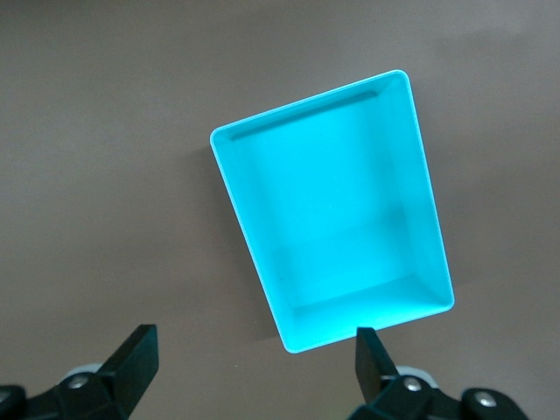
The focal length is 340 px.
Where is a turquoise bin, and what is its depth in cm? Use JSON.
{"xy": [306, 103], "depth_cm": 40.9}
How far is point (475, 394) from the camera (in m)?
0.099
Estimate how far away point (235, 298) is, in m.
0.558
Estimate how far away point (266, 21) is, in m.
0.465
